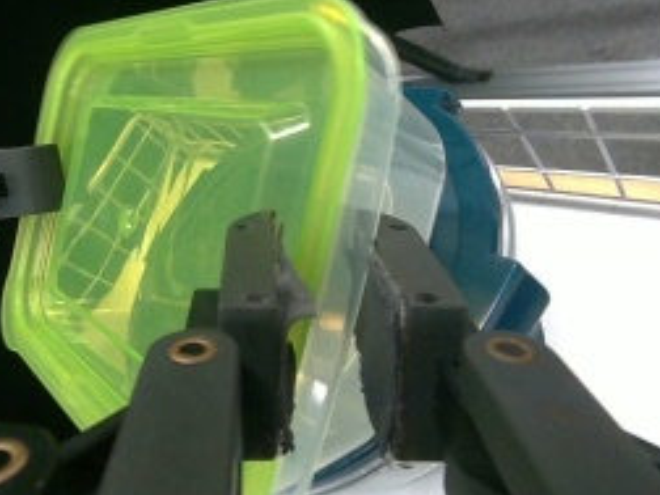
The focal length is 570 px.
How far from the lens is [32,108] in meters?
1.090

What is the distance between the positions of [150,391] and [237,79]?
0.394 feet

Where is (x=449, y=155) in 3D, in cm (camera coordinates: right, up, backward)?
(3.5, 2.7, -17.4)

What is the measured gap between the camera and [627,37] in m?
1.259

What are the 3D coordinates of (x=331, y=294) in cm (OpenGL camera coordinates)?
(0.0, -0.8, -9.8)

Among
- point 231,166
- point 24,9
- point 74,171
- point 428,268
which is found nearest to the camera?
point 428,268

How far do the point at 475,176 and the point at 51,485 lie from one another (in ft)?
0.459

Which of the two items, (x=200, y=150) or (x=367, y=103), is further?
(x=200, y=150)

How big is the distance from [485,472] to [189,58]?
0.145 meters

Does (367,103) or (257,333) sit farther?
(367,103)

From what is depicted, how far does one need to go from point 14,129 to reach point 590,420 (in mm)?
1238

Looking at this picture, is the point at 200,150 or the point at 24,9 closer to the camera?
the point at 200,150

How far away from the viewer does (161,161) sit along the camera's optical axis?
0.187 meters

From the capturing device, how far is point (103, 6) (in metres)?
1.125

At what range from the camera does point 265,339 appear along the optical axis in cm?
7.5

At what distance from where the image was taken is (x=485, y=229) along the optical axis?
15.7 centimetres

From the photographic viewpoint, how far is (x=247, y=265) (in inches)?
3.39

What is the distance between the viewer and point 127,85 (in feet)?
0.616

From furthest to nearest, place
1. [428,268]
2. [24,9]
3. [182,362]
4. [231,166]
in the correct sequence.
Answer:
1. [24,9]
2. [231,166]
3. [428,268]
4. [182,362]

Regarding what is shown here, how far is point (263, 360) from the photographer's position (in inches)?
2.96

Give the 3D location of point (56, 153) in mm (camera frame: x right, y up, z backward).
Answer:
(-96, 33, -189)

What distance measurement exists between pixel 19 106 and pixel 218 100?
43.42 inches

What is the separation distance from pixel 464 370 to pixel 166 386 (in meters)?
0.035
